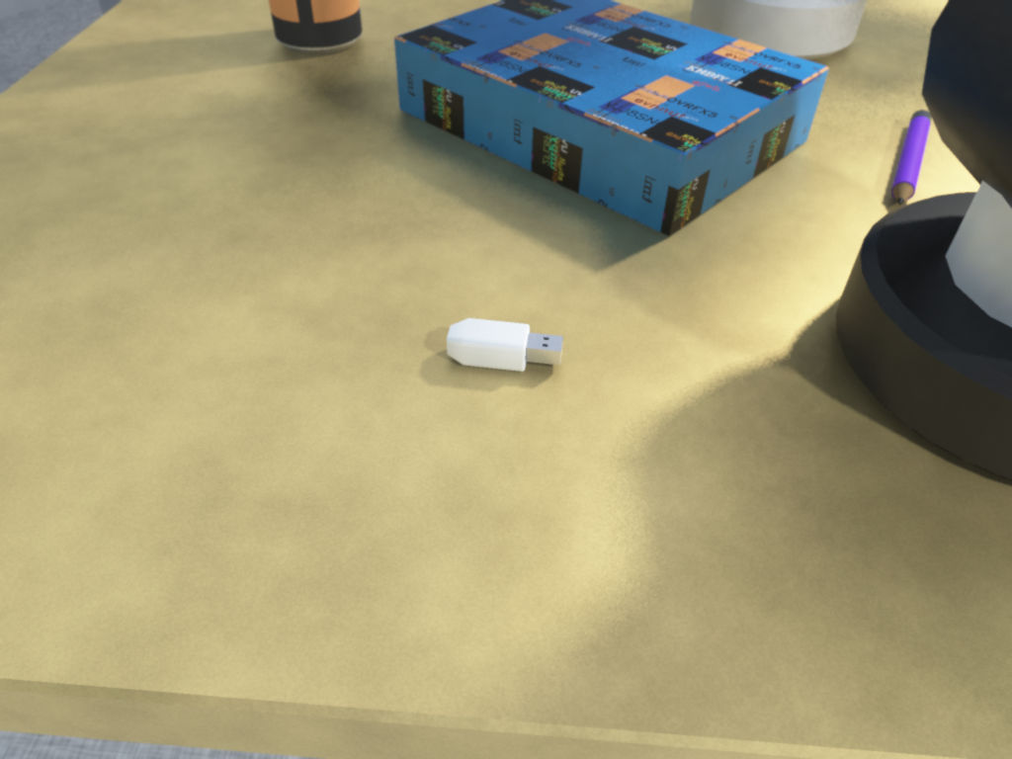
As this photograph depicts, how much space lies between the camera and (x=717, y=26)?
1.567 feet

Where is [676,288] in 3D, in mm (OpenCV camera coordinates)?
(67, -36, 303)

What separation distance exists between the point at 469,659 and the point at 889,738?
0.099m

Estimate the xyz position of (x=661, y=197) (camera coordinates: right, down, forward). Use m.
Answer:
(0.064, -0.076, 0.321)

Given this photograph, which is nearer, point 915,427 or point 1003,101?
point 1003,101

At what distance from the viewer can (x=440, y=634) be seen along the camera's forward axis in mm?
196

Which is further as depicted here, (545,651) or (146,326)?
(146,326)

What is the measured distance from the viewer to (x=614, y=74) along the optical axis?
0.356 metres

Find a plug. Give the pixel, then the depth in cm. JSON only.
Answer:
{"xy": [501, 345], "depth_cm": 25.9}

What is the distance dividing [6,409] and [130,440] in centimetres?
4.6

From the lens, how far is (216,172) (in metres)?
0.362

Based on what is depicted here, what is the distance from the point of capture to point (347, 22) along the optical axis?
460mm

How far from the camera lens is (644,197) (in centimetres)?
32.7

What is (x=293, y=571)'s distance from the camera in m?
0.208

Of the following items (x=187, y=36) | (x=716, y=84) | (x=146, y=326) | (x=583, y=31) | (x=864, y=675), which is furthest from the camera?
(x=187, y=36)

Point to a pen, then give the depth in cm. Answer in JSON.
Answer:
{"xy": [911, 156], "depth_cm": 36.5}

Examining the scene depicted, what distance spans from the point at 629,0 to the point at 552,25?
0.590ft

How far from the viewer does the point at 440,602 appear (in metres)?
0.203

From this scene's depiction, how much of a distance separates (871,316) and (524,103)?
179 millimetres
